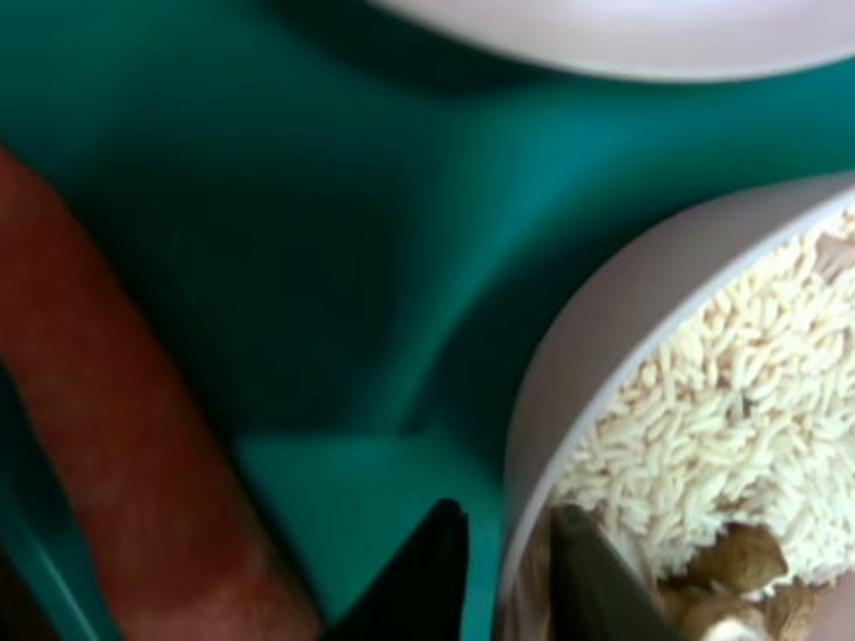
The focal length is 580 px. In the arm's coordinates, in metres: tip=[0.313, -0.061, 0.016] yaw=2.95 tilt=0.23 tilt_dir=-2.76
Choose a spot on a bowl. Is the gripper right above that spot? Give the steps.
Bowl: pixel (668, 41)
Spot straight below the gripper: (485, 461)
Offset right in the image ≈ 0.027 m
Offset up in the image ≈ 0.076 m
Image right, in the arm's axes = (cos(yaw), sin(yaw)) = (cos(2.95), sin(2.95)) = (-0.982, 0.190)
Image up, in the arm's axes = (-sin(yaw), cos(yaw)) = (-0.190, -0.982)
Move = offset right × image right + offset up × image up = 0.027 × (-0.982, 0.190) + 0.076 × (-0.190, -0.982) = (-0.041, -0.070) m
Goal = tip + move = (0.313, -0.061) + (-0.041, -0.070) = (0.272, -0.131) m
Distance to move = √((-0.041)² + (-0.070)²) = 0.081 m
Lined up (within 0.02 m)? 0.081 ≥ 0.02, so no
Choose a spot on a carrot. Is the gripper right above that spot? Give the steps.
Carrot: pixel (193, 579)
Spot straight below the gripper: (485, 461)
Offset right in the image ≈ -0.047 m
Offset up in the image ≈ 0.001 m
Image right, in the arm's axes = (cos(yaw), sin(yaw)) = (cos(2.95), sin(2.95)) = (-0.982, 0.190)
Image up, in the arm's axes = (-sin(yaw), cos(yaw)) = (-0.190, -0.982)
Move = offset right × image right + offset up × image up = -0.047 × (-0.982, 0.190) + 0.001 × (-0.190, -0.982) = (0.046, -0.010) m
Goal = tip + move = (0.313, -0.061) + (0.046, -0.010) = (0.359, -0.071) m
Distance to move = √(0.046² + (-0.010)²) = 0.047 m
Lined up (within 0.02 m)? 0.047 ≥ 0.02, so no
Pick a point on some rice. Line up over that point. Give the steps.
Rice: pixel (688, 433)
Spot straight below the gripper: (485, 461)
Offset right in the image ≈ 0.036 m
Offset up in the image ≈ 0.010 m
Image right, in the arm's axes = (cos(yaw), sin(yaw)) = (cos(2.95), sin(2.95)) = (-0.982, 0.190)
Image up, in the arm's axes = (-sin(yaw), cos(yaw)) = (-0.190, -0.982)
Move = offset right × image right + offset up × image up = 0.036 × (-0.982, 0.190) + 0.010 × (-0.190, -0.982) = (-0.037, -0.003) m
Goal = tip + move = (0.313, -0.061) + (-0.037, -0.003) = (0.276, -0.064) m
Distance to move = √((-0.037)² + (-0.003)²) = 0.037 m
Lined up before moving (within 0.02 m)? 0.037 ≥ 0.02, so no
